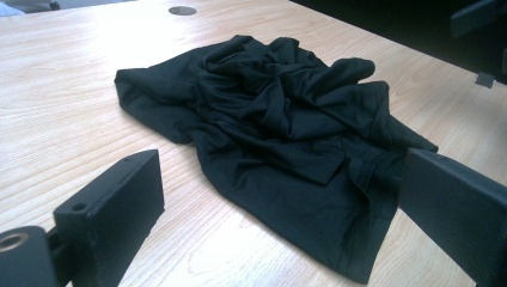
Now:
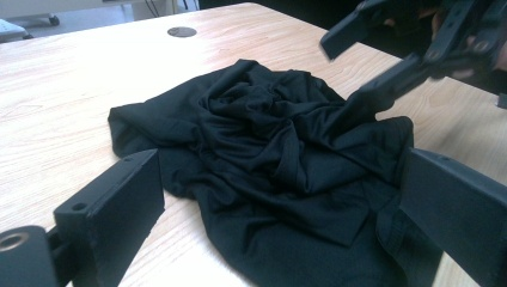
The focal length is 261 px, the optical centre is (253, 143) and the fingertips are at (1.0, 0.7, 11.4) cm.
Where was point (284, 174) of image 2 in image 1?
[269, 121]
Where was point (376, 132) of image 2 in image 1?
[355, 92]
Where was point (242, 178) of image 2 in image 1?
[233, 125]
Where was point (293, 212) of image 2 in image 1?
[277, 153]
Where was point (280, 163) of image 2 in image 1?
[266, 112]
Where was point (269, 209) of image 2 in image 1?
[257, 154]
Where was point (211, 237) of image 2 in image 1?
[206, 173]
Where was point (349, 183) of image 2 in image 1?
[330, 136]
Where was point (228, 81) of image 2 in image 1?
[225, 51]
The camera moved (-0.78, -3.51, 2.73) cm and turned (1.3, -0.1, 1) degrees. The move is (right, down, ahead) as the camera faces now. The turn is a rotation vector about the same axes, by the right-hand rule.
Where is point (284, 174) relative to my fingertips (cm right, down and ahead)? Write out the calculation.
Match in image 1: (269, 121)
Lens distortion: small
Without the rotation = (269, 121) rotated by (-1.3, 0.1, -1) degrees = (269, 127)
Shift in y = 127 - 174 = -47 px
Pixels from centre = 127 - 143 = -16 px
Depth = (focal length * move down - pixels from centre * move ahead) / shift = (261 * (-3.51) - (-16) * 2.73) / (-47) = (-916.11 - (-43.68)) / (-47) = -872.43 / (-47) = 18.6 cm
Right of the camera = (x - centre x) * depth / focal length = (284 - 253) * 18.6 / 261 = 2.2 cm
Down from the camera = (y - centre y) * depth / focal length = (174 - 143) * 18.6 / 261 = 2.2 cm
From the fingertips = (right, down, depth) - fingertips = (2.2, 2.2, 18.6) - (1.0, 0.7, 11.4) = (1.2, 1.5, 7.2) cm
Between the fingers? no
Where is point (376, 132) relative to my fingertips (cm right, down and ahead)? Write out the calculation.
Match in image 1: (355, 92)
Lens distortion: small
Without the rotation = (355, 92) rotated by (-1.3, 0.1, -1) degrees = (354, 96)
Shift in y = 96 - 132 = -36 px
Pixels from centre = 96 - 143 = -47 px
Depth = (focal length * move down - pixels from centre * move ahead) / shift = (261 * (-3.51) - (-47) * 2.73) / (-36) = (-916.11 - (-128.31)) / (-36) = -787.8 / (-36) = 21.9 cm
Right of the camera = (x - centre x) * depth / focal length = (376 - 253) * 21.9 / 261 = 10.3 cm
Down from the camera = (y - centre y) * depth / focal length = (132 - 143) * 21.9 / 261 = -0.9 cm
From the fingertips = (right, down, depth) - fingertips = (10.3, -0.9, 21.9) - (1.0, 0.7, 11.4) = (9.3, -1.6, 10.5) cm
Between the fingers? no
